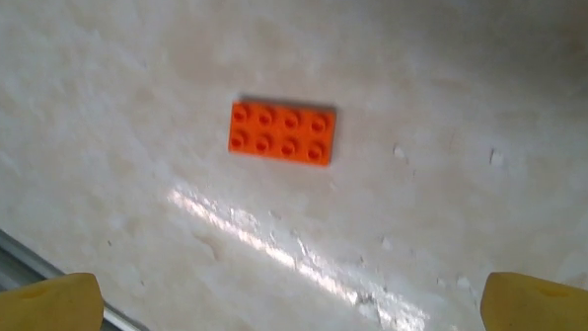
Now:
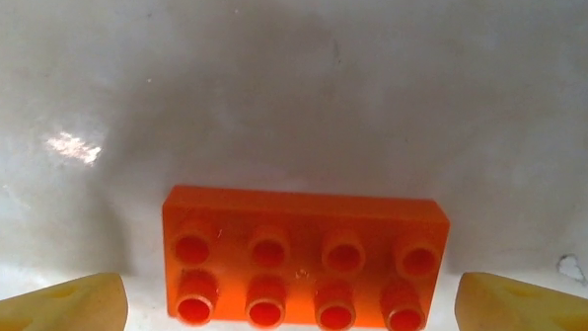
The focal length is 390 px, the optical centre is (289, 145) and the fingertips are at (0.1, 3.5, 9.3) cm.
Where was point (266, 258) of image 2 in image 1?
[263, 122]
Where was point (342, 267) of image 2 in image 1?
[290, 128]
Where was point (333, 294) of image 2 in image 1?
[286, 140]
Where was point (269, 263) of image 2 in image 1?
[264, 125]
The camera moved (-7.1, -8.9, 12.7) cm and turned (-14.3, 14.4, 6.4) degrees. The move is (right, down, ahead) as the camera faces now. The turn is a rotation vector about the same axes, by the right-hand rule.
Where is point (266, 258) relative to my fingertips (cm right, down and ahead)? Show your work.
In image 1: (263, 122)
Lens distortion: small
Corrected for the turn = (263, 122) rotated by (14.3, -14.4, -6.4) degrees = (148, 26)
Parallax in y = 26 - 258 = -232 px
Pixels from centre = 26 - 145 = -119 px
Depth = (focal length × move down - pixels from centre × move ahead) / parallax = (390 × (-8.9) - (-119) × 12.7) / (-232) = (-3471 - (-1511.3)) / (-232) = -1959.7 / (-232) = 8.4 cm
Right of the camera = (x - centre x) × depth / focal length = (266 - 289) × 8.4 / 390 = -0.5 cm
Down from the camera = (y - centre y) × depth / focal length = (258 - 145) × 8.4 / 390 = 2.4 cm
From the fingertips = (right, down, depth) - fingertips = (-0.5, 2.4, 8.4) - (0.1, 3.5, 9.3) = (-0.6, -1.1, -0.9) cm
Is that point where the fingertips would close? maybe
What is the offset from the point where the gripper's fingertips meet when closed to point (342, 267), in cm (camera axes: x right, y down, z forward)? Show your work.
In image 1: (290, 128)
Lens distortion: small
Corrected for the turn = (290, 128) rotated by (14.3, -14.4, -6.4) degrees = (180, 30)
Parallax in y = 30 - 267 = -237 px
Pixels from centre = 30 - 145 = -115 px
Depth = (focal length × move down - pixels from centre × move ahead) / parallax = (390 × (-8.9) - (-115) × 12.7) / (-237) = (-3471 - (-1460.5)) / (-237) = -2010.5 / (-237) = 8.5 cm
Right of the camera = (x - centre x) × depth / focal length = (342 - 289) × 8.5 / 390 = 1.2 cm
Down from the camera = (y - centre y) × depth / focal length = (267 - 145) × 8.5 / 390 = 2.7 cm
From the fingertips = (right, down, depth) - fingertips = (1.2, 2.7, 8.5) - (0.1, 3.5, 9.3) = (1.1, -0.8, -0.8) cm
Is that point where the fingertips would close? maybe
